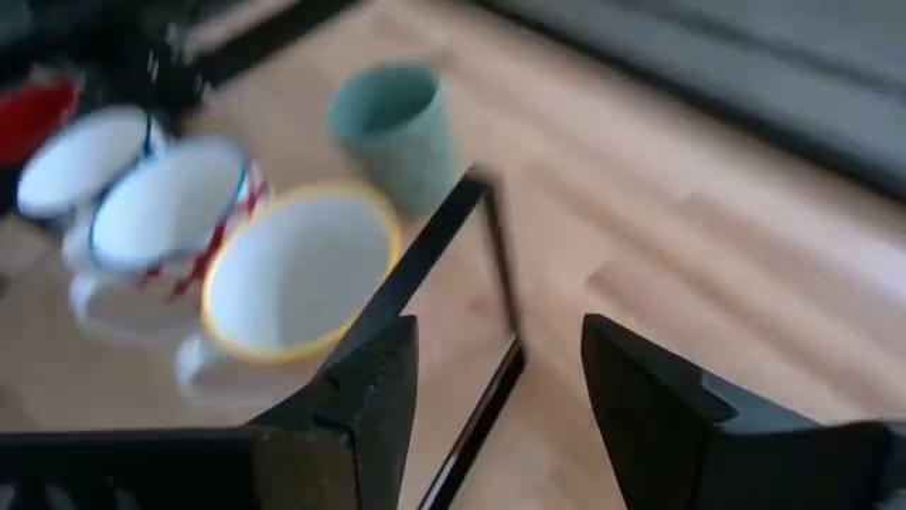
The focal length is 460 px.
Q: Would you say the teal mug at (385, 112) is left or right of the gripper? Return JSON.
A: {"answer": "left"}
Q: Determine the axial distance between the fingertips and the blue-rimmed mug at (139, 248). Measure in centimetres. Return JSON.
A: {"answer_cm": 10.8}
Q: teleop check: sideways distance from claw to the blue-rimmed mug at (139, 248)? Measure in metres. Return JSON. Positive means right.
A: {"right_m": -0.163}
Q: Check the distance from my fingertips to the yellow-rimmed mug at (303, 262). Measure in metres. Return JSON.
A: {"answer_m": 0.114}
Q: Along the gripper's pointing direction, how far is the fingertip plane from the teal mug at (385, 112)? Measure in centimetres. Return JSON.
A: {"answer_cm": 30.6}
